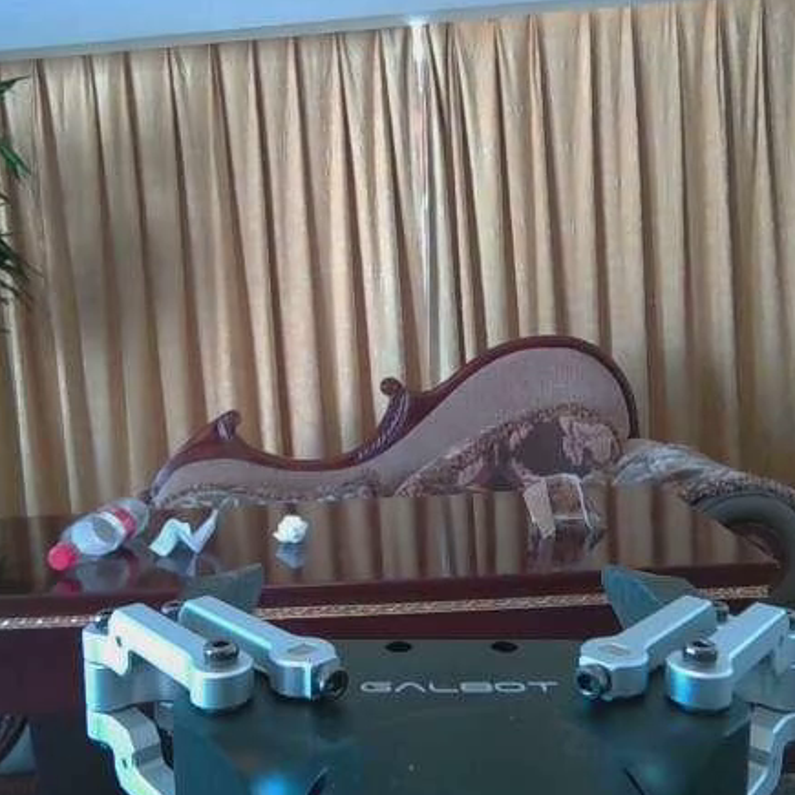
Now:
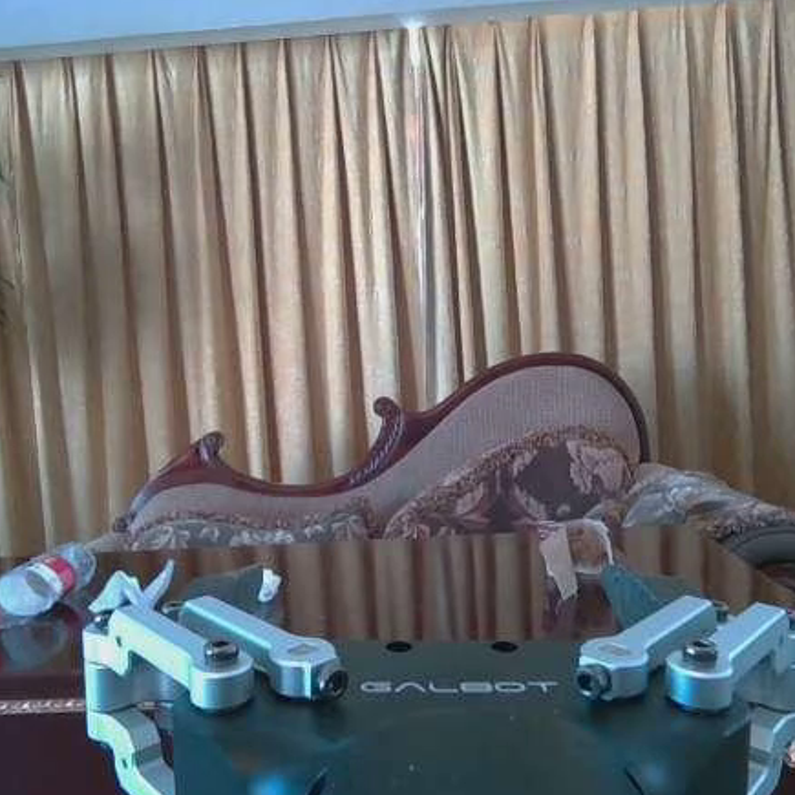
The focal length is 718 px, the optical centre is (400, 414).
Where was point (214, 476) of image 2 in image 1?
[232, 451]
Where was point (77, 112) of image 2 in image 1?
[97, 108]
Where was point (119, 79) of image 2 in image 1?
[137, 76]
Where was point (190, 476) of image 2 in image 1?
[210, 451]
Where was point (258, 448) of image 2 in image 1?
[271, 426]
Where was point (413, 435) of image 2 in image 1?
[417, 413]
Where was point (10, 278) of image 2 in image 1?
[36, 267]
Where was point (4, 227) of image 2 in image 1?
[29, 218]
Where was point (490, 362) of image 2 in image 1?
[490, 344]
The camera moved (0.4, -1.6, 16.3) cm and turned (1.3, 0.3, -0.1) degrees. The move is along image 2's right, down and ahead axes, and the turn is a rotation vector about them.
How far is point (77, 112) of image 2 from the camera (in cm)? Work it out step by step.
In image 1: (97, 108)
Lens distortion: small
With the camera's turn undone = (97, 108) rotated by (-1.3, -0.3, 0.1) degrees = (96, 126)
Shift in x = 96 - 77 = 19 px
Pixels from centre = 96 - 400 = -304 px
Depth = (focal length * move right - pixels from centre * move ahead) / shift = (718 * 0.4 - (-304) * 16.3) / 19 = (287.2 - (-4955.2)) / 19 = 5242.4 / 19 = 275.9 cm
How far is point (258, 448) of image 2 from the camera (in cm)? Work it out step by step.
In image 1: (271, 426)
Lens distortion: small
With the camera's turn undone = (271, 426) rotated by (-1.3, -0.3, 0.1) degrees = (267, 442)
Shift in x = 267 - 258 = 9 px, too small to triangulate
Depth ≈ 281.7 cm
